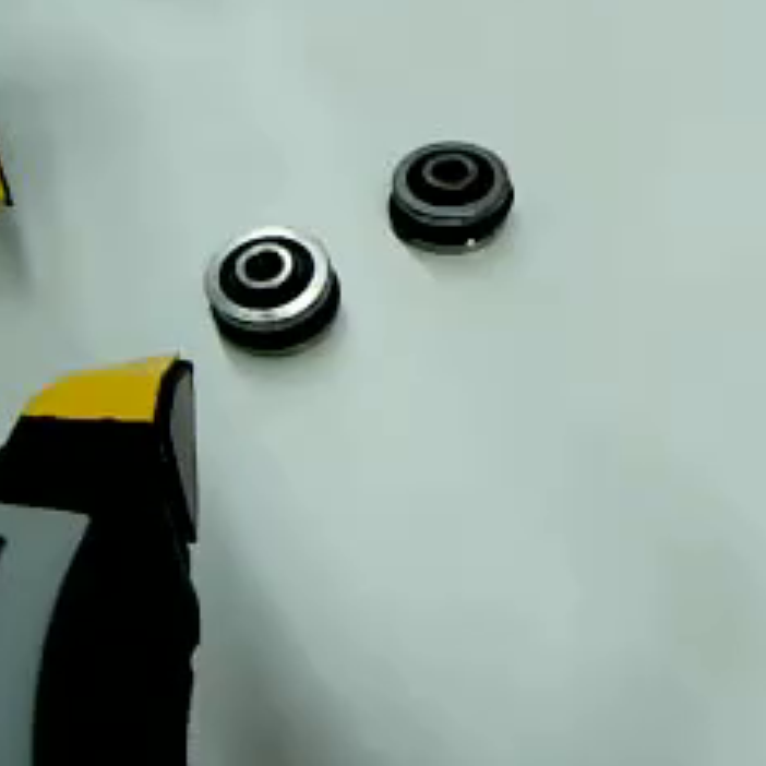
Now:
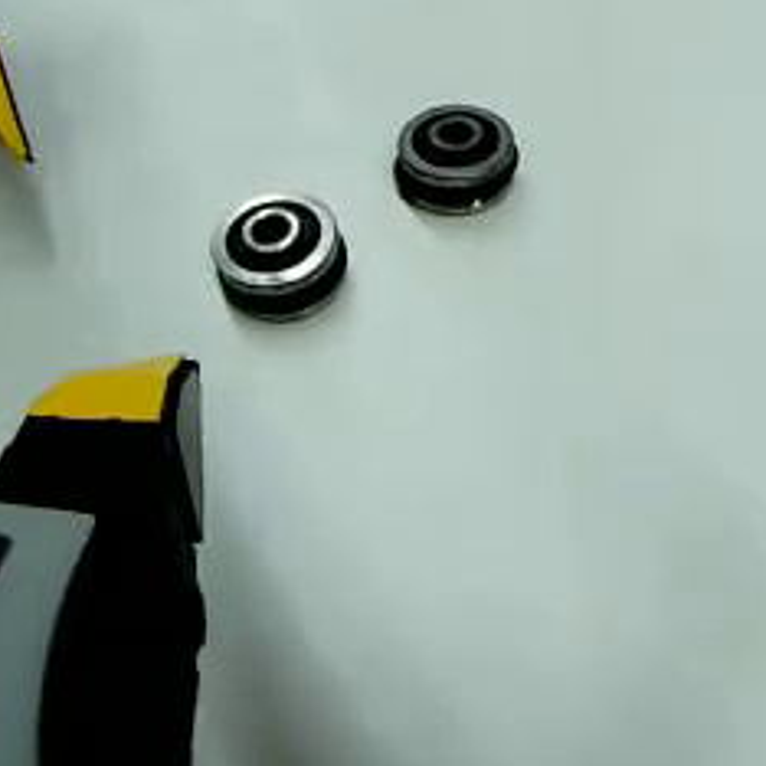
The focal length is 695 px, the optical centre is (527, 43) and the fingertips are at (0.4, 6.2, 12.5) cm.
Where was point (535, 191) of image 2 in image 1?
[530, 227]
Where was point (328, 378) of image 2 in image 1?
[323, 410]
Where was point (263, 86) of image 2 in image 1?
[256, 120]
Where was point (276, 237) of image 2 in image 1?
[269, 273]
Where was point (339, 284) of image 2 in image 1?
[333, 320]
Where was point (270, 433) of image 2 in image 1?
[264, 461]
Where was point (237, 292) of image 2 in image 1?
[230, 327]
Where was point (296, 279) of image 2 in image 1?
[289, 316]
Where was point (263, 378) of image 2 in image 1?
[257, 409]
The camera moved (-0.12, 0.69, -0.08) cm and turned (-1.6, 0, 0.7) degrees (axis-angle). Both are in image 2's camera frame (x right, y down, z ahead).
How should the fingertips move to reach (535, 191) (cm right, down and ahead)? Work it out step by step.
In image 1: (530, 227)
Lens distortion: too large to triangulate
Depth ≈ 24.9 cm
Right of the camera = (x - centre x) · depth / focal length = (535 - 527) · 24.9 / 695 = 0.3 cm
Down from the camera = (y - centre y) · depth / focal length = (191 - 43) · 24.9 / 695 = 5.3 cm
From the fingertips = (right, down, depth) - fingertips = (0.3, 5.3, 24.9) - (0.4, 6.2, 12.5) = (-0.1, -0.9, 12.4) cm
Between the fingers? no
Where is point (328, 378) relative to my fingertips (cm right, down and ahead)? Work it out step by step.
In image 1: (323, 410)
Lens distortion: too large to triangulate
Depth ≈ 17.7 cm
Right of the camera ≈ -5.7 cm
Down from the camera ≈ 9.6 cm
From the fingertips = (right, down, depth) - fingertips = (-5.7, 9.6, 17.7) - (0.4, 6.2, 12.5) = (-6.1, 3.4, 5.2) cm
Between the fingers? no
